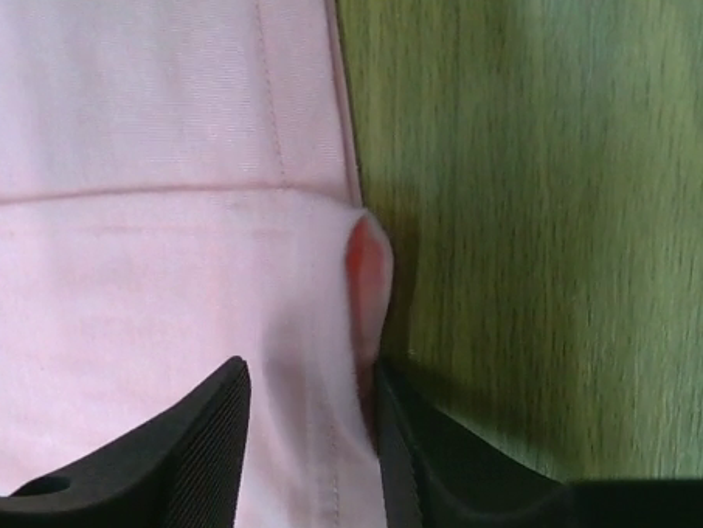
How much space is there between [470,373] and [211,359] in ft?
0.249

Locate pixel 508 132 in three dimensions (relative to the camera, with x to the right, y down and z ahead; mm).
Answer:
(33, -28, 131)

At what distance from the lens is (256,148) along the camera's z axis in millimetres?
156

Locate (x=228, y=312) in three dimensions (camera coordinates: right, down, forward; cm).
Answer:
(-3.4, 1.4, 16.9)

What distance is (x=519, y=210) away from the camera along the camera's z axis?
13.3cm

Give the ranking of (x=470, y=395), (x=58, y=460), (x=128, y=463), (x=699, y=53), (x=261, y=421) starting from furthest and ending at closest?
(x=58, y=460) → (x=261, y=421) → (x=470, y=395) → (x=699, y=53) → (x=128, y=463)

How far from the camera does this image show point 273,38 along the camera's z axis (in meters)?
0.148

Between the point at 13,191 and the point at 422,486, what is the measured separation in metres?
0.179

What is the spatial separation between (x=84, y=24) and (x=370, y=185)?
9.6cm

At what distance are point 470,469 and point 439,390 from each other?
6.9cm

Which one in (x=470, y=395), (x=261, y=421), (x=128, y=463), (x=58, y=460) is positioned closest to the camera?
(x=128, y=463)

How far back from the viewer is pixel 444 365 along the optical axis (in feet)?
0.479

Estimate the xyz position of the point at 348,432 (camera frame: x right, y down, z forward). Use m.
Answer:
(-0.001, 0.044, 0.156)

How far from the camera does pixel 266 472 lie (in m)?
0.170

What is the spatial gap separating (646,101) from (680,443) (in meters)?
0.071

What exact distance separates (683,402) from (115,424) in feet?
0.547

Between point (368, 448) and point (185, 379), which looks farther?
point (185, 379)

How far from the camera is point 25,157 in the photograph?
191mm

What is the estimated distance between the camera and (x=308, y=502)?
0.546ft

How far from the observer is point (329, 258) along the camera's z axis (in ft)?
0.488

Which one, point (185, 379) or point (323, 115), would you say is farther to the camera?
point (185, 379)

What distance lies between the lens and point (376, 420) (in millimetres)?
145

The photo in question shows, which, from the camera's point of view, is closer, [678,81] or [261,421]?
[678,81]
